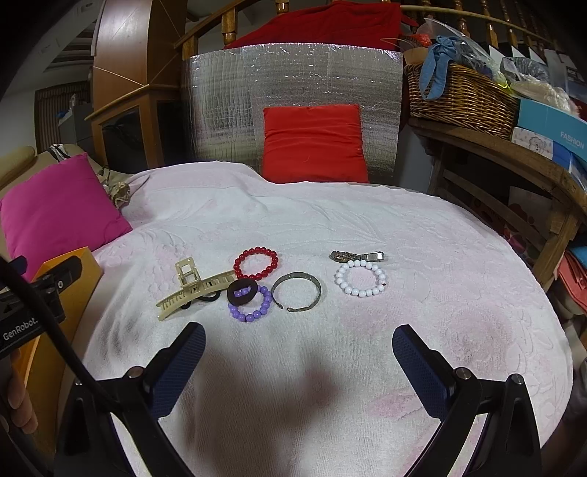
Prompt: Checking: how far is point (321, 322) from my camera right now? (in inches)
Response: I'd say 9.7 inches.

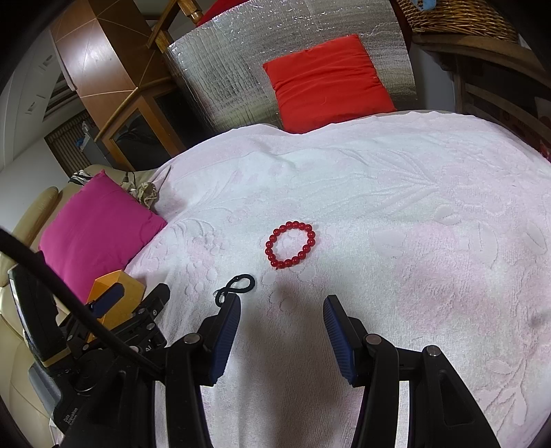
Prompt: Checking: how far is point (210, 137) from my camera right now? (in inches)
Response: I'd say 37.2 inches.

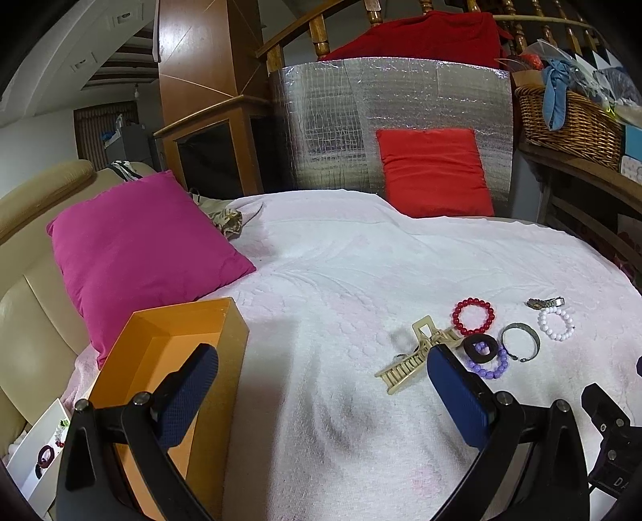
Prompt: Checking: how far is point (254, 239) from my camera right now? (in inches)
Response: I'd say 23.5 inches.

